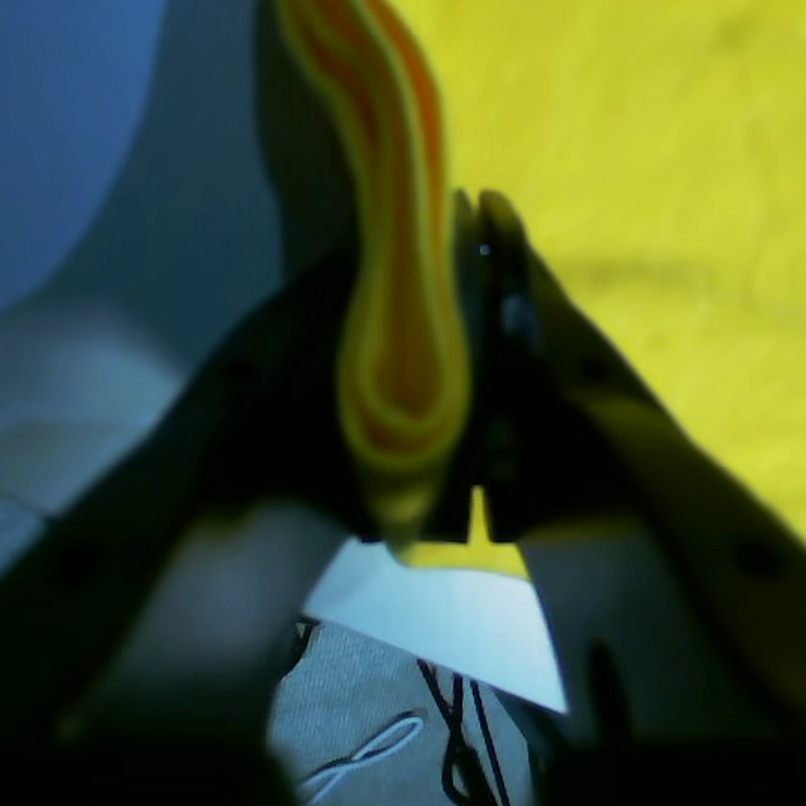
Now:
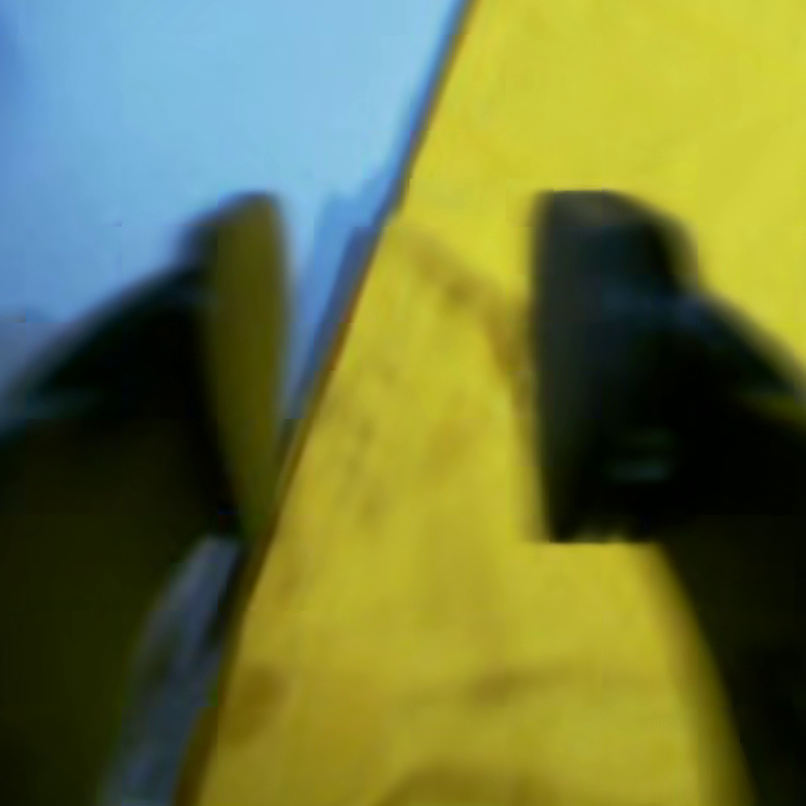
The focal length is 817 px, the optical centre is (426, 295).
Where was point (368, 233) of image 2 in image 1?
out of view
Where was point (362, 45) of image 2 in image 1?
out of view
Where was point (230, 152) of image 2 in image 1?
out of view
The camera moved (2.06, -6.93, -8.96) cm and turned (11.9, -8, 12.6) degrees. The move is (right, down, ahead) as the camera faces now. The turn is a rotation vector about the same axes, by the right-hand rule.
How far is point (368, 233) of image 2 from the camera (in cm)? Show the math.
Same point in image 1: out of view, so can't triangulate
Estimated depth ≈ 21.2 cm
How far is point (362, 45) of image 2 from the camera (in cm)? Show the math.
Same point in image 1: out of view, so can't triangulate
Estimated depth ≈ 21.5 cm
